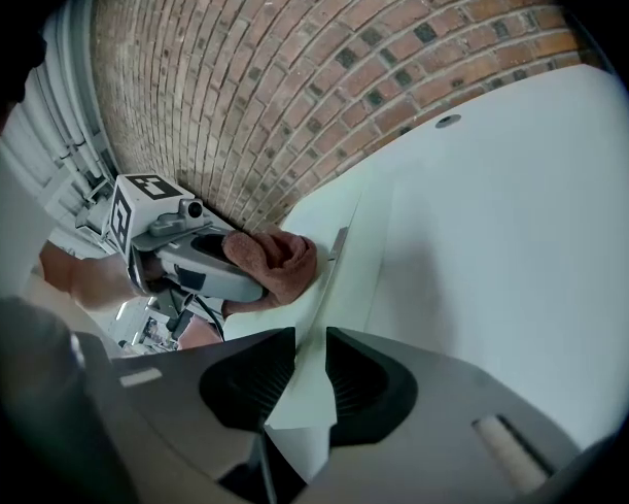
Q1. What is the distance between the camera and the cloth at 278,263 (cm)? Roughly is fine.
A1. About 11cm.

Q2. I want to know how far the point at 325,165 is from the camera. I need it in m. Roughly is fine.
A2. About 0.48m.

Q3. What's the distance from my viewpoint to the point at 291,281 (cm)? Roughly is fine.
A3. About 12cm.

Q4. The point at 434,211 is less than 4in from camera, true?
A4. No.

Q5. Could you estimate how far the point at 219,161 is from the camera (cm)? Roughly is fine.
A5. About 60cm.

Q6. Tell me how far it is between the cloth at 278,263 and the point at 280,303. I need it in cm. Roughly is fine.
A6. About 4cm.

